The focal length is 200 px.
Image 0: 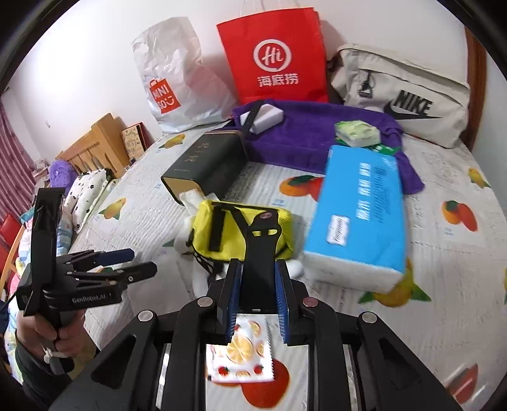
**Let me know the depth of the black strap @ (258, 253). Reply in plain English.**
The camera is 12.3 centimeters from the black strap @ (258, 253).

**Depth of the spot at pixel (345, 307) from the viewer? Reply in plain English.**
The spot at pixel (345, 307) sits about 15.5 centimeters away.

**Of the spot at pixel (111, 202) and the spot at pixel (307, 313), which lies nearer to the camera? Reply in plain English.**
The spot at pixel (307, 313), by the look of it.

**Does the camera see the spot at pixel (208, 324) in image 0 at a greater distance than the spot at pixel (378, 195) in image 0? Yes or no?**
no

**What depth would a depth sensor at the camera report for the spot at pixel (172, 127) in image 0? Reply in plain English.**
The depth is 49.6 centimeters.

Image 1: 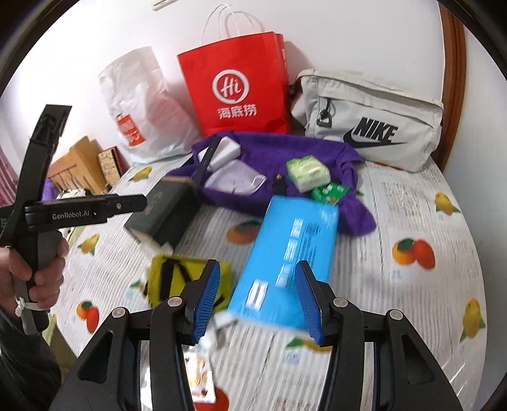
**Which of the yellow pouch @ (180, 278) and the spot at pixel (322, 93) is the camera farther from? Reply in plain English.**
the spot at pixel (322, 93)

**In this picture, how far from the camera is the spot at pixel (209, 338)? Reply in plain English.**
That's 19.3 centimeters.

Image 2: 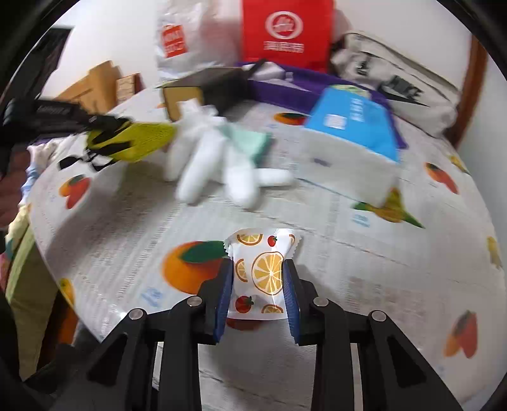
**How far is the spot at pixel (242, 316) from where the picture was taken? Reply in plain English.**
It's roughly 10.8 centimeters from the lens.

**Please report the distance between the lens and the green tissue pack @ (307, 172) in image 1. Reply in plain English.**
The green tissue pack @ (307, 172) in image 1 sits about 28.6 centimeters away.

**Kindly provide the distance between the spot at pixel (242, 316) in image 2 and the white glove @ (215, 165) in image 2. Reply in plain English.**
The distance is about 12.1 centimeters.

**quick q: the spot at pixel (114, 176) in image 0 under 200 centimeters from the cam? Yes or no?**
yes

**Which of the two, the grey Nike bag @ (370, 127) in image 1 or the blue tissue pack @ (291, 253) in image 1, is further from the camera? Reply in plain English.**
The grey Nike bag is the farther one.

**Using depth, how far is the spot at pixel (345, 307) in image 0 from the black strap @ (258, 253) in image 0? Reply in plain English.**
10.8 centimeters

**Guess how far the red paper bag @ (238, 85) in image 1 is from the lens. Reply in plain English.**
36.2 centimeters.

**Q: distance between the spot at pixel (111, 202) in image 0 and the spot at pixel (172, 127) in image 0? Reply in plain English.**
It's about 28.3 centimeters.

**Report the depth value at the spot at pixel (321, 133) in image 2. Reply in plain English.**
13.7 centimeters or so.

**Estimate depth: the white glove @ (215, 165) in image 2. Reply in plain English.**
Roughly 16.2 centimeters.

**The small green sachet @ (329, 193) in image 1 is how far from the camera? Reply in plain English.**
Approximately 29.1 centimeters.

